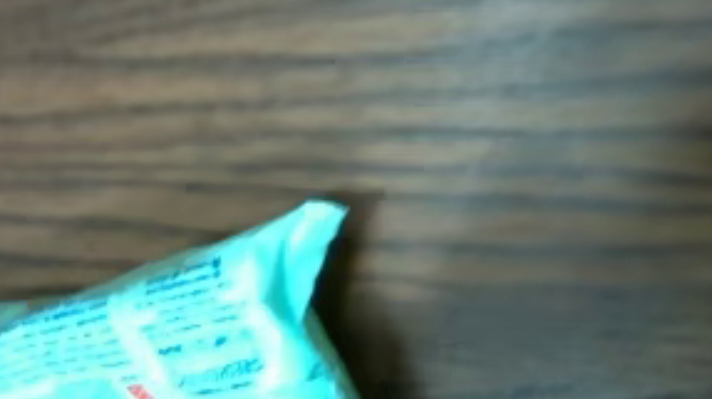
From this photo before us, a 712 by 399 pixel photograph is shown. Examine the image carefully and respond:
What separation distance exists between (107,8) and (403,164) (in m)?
0.067

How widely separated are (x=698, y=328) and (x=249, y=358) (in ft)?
0.266

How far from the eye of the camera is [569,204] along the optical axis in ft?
0.471

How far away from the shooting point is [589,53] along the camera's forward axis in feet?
0.451

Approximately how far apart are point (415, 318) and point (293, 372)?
0.029m

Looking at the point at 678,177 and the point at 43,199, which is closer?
the point at 678,177

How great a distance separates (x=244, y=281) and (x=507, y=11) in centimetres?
6.5

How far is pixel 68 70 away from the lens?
0.174 meters

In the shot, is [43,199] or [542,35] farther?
[43,199]

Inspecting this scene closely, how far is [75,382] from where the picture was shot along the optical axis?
0.531 ft

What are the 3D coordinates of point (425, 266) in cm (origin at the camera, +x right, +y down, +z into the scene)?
(1.4, 1.3, 15.6)

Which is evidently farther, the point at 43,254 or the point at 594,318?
the point at 43,254

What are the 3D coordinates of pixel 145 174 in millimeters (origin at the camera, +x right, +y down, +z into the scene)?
(-44, -5, 173)

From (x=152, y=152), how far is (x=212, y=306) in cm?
4.3

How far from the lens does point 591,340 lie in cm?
14.7

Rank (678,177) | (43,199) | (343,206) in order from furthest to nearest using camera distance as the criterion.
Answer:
(43,199), (343,206), (678,177)

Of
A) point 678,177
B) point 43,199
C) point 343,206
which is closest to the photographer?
point 678,177

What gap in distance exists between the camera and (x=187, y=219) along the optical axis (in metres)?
0.172

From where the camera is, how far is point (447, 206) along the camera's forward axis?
15.2 cm

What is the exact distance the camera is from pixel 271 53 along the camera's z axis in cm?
15.7

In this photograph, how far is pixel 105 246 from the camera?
180 millimetres

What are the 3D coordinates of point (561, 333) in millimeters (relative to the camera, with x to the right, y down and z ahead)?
(39, 25, 149)

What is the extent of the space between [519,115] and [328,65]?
0.122 feet
